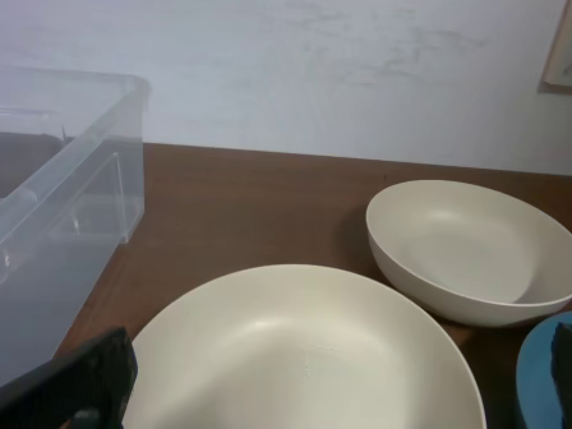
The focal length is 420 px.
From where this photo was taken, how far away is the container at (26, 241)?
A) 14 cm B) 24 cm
B

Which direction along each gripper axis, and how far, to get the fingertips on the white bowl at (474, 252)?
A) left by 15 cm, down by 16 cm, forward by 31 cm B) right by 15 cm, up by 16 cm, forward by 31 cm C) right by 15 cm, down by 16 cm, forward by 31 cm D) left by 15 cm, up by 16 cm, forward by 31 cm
C

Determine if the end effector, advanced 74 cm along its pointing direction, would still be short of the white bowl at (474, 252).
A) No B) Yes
A

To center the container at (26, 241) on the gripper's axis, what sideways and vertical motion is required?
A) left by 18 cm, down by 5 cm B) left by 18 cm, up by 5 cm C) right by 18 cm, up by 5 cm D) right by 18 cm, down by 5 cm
A

